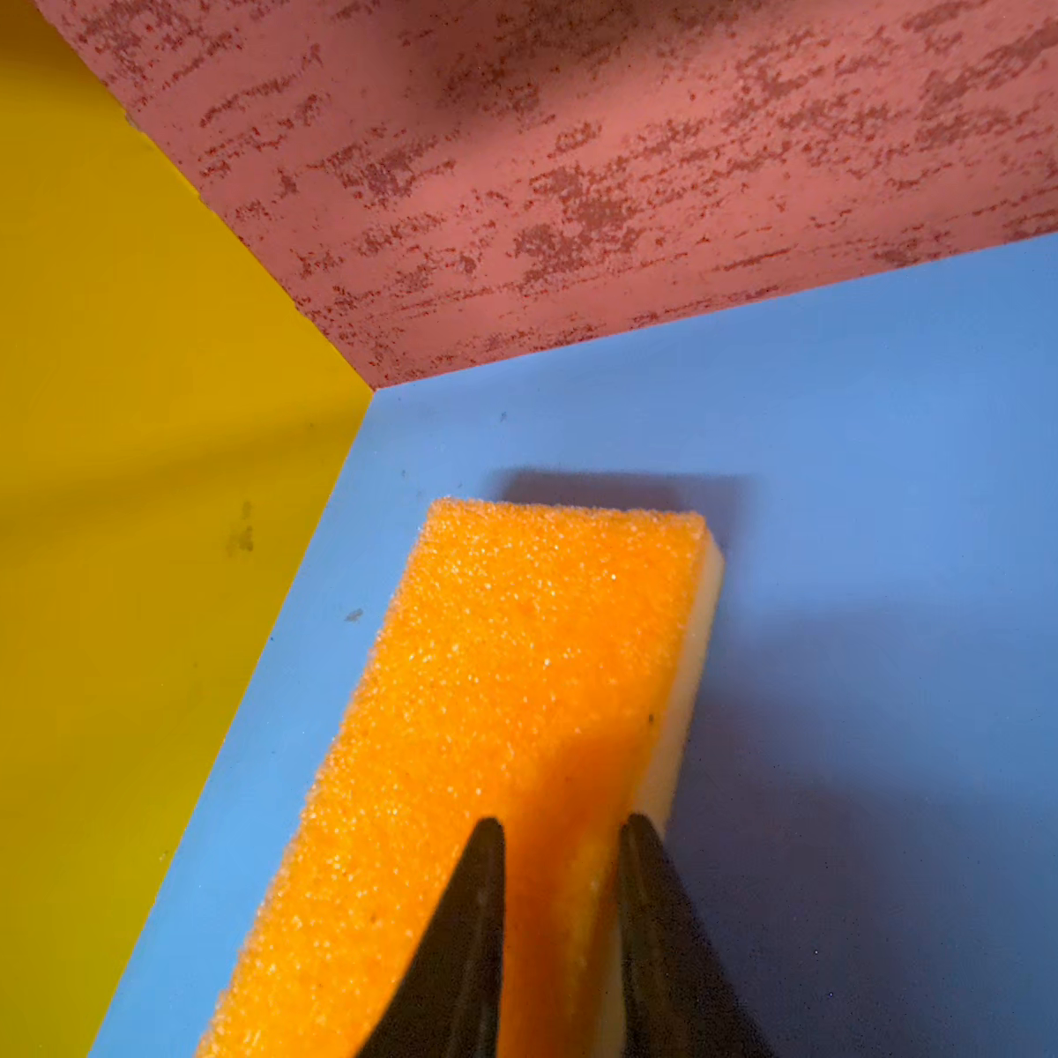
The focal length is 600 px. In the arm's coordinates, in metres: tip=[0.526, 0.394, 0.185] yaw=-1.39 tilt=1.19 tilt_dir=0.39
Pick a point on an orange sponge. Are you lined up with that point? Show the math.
Orange sponge: pixel (520, 711)
Going straight down, the gripper lands at: (547, 855)
Gap right in the image: about -0.005 m
Gap up in the image: about 0.022 m
Image right, in the arm's axes = (cos(yaw), sin(yaw)) = (cos(-1.39), sin(-1.39)) = (0.180, -0.984)
Image up, in the arm's axes = (-sin(yaw), cos(yaw)) = (0.984, 0.180)
Move = gap right * image right + gap up * image up = -0.005 * (0.180, -0.984) + 0.022 * (0.984, 0.180) = (0.021, 0.009) m
New position = tip + move = (0.526, 0.394) + (0.021, 0.009) = (0.547, 0.403) m
Length of the move = sqrt(0.021^2 + 0.009^2) = 0.023 m
Lined up (within 0.02 m)? 0.023 >= 0.02, so no
